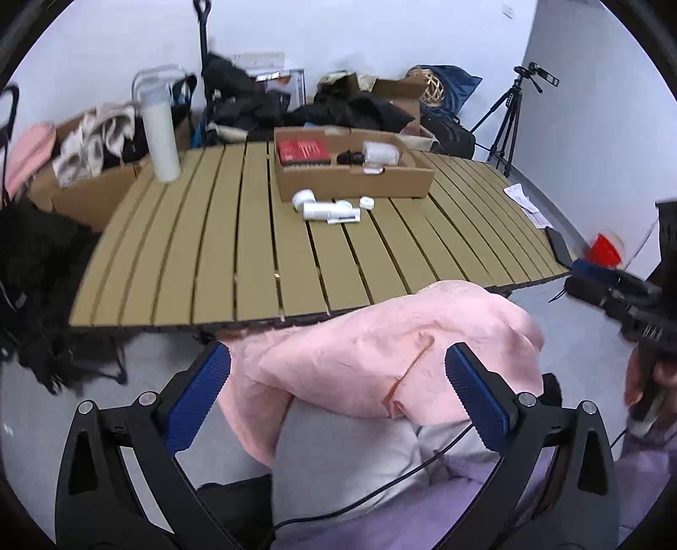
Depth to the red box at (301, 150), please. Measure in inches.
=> 20.8 inches.
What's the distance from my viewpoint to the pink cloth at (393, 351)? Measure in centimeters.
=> 22.9 centimeters.
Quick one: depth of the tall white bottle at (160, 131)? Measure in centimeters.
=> 37.9 centimeters.
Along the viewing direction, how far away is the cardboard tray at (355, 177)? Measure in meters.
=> 0.455 meters.
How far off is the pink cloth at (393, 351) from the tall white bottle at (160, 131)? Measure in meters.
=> 0.559 meters.
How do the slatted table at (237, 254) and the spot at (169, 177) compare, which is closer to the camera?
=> The slatted table at (237, 254).
